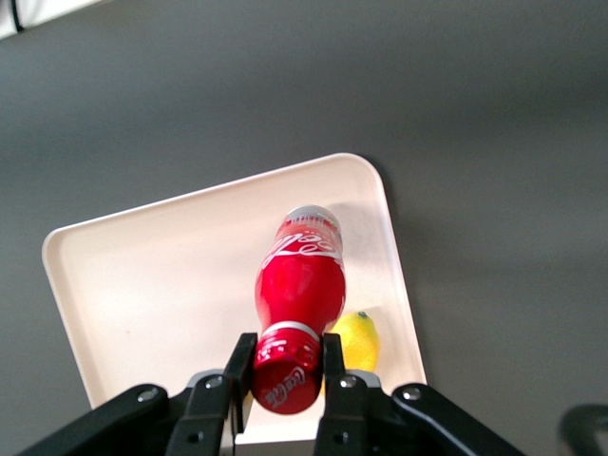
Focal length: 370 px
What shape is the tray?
It is a rectangle with rounded corners.
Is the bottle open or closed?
closed
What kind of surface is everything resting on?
a plain grey surface
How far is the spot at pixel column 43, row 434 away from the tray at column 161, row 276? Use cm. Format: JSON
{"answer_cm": 27.2}
